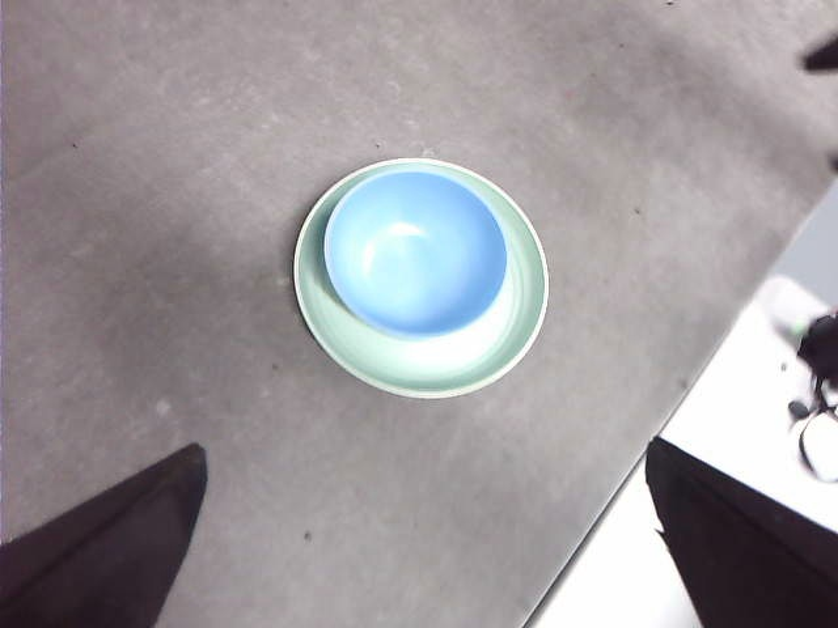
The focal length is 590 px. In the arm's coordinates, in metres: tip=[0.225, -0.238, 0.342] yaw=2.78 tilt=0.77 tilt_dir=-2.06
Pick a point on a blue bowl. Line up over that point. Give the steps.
Blue bowl: pixel (414, 245)
Spot straight below the gripper: (376, 535)
Error right in the image ≈ 0.023 m
Error up in the image ≈ 0.224 m
Image right, in the arm's axes = (cos(yaw), sin(yaw)) = (cos(2.78), sin(2.78)) = (-0.935, 0.354)
Image up, in the arm's axes = (-sin(yaw), cos(yaw)) = (-0.354, -0.935)
Move = error right * image right + error up * image up = 0.023 * (-0.935, 0.354) + 0.224 * (-0.354, -0.935) = (-0.101, -0.201) m
Goal = tip + move = (0.225, -0.238) + (-0.101, -0.201) = (0.124, -0.439) m
Distance to move = sqrt((-0.101)^2 + (-0.201)^2) = 0.225 m
Lined up before moving (within 0.02 m)? 0.225 >= 0.02, so no
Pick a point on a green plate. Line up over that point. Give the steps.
Green plate: pixel (458, 363)
Spot straight below the gripper: (376, 535)
Error right in the image ≈ 0.061 m
Error up in the image ≈ 0.128 m
Image right, in the arm's axes = (cos(yaw), sin(yaw)) = (cos(2.78), sin(2.78)) = (-0.935, 0.354)
Image up, in the arm's axes = (-sin(yaw), cos(yaw)) = (-0.354, -0.935)
Move = error right * image right + error up * image up = 0.061 * (-0.935, 0.354) + 0.128 * (-0.354, -0.935) = (-0.102, -0.098) m
Goal = tip + move = (0.225, -0.238) + (-0.102, -0.098) = (0.123, -0.336) m
Distance to move = sqrt((-0.102)^2 + (-0.098)^2) = 0.141 m
Lined up before moving (within 0.02 m)? 0.141 >= 0.02, so no
